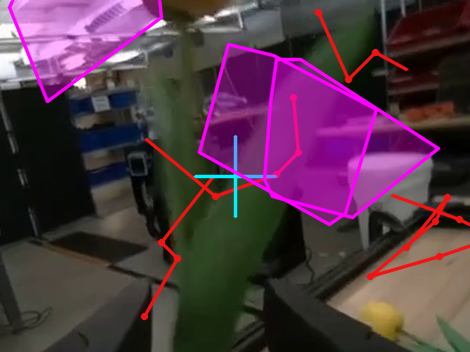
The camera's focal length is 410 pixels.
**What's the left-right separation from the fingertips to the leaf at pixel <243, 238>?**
The left-right offset of the leaf at pixel <243, 238> with respect to the end effector is 0.004 metres to the right.

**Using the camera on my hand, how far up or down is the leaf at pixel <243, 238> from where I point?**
Viewed through the wrist-mounted camera, the leaf at pixel <243, 238> is displaced vertically from the gripper's boresight by 0.024 metres up.

